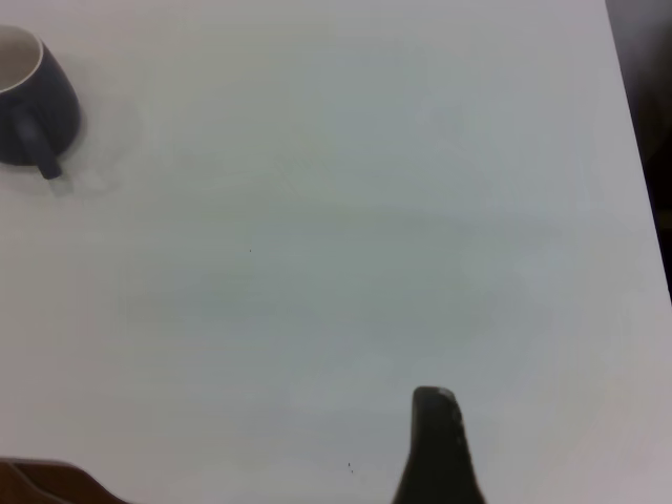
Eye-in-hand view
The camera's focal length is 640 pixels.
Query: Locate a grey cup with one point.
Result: (34, 100)
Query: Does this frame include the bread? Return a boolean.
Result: false
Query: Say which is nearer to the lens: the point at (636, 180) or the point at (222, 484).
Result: the point at (222, 484)
